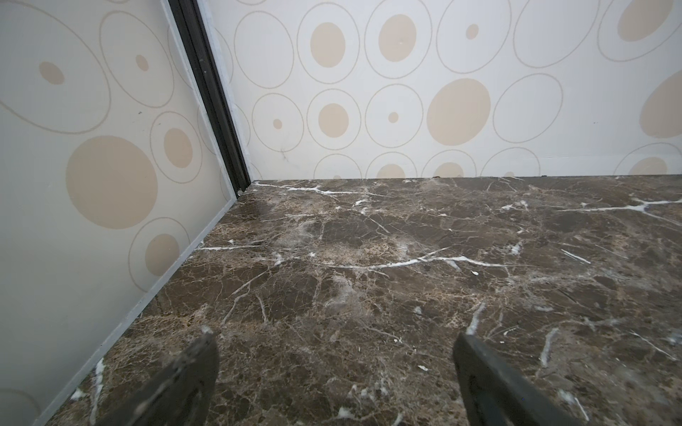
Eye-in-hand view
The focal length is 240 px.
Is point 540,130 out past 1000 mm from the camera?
No.
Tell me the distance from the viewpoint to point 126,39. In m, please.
0.306 m.
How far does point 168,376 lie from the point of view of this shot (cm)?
7.0 cm.
